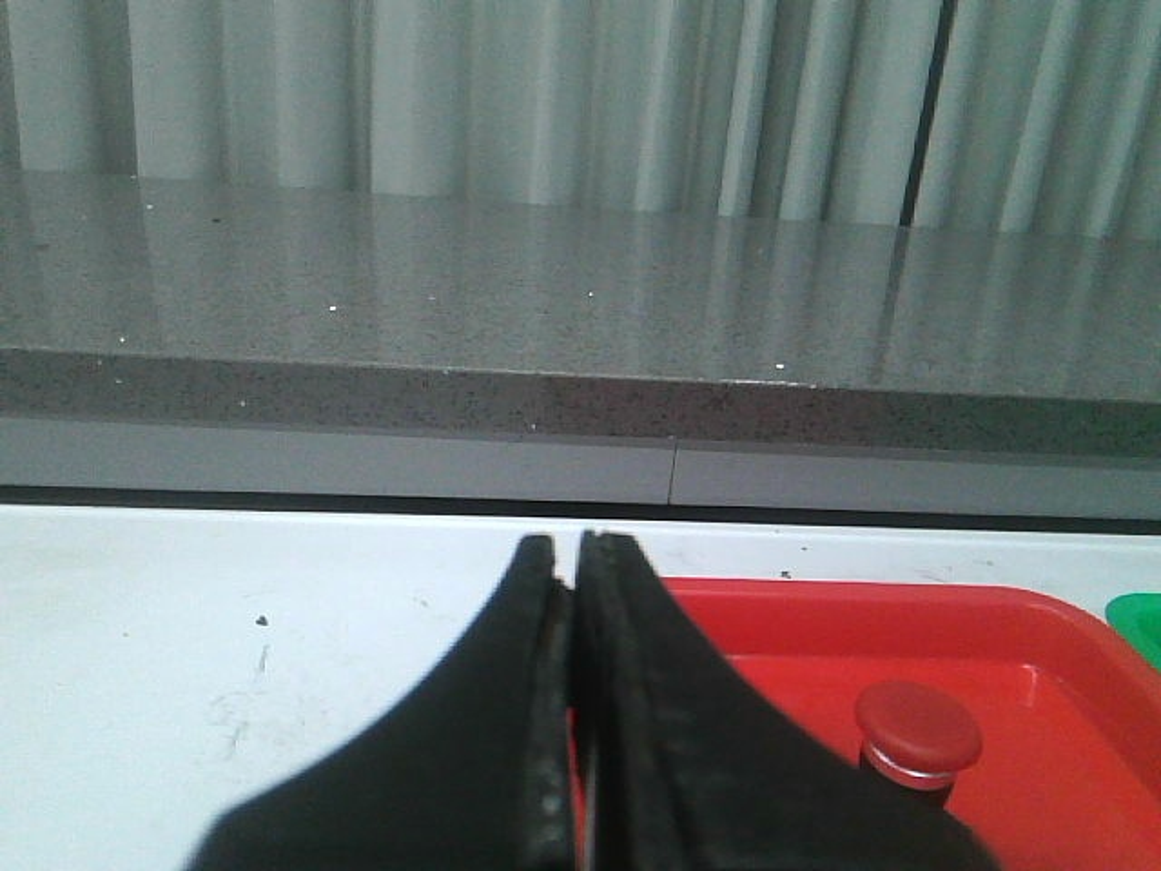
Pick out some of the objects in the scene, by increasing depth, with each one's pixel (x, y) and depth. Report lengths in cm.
bottle with red cap: [918, 737], 27.4 cm
red plastic tray: [1067, 775], 36.8 cm

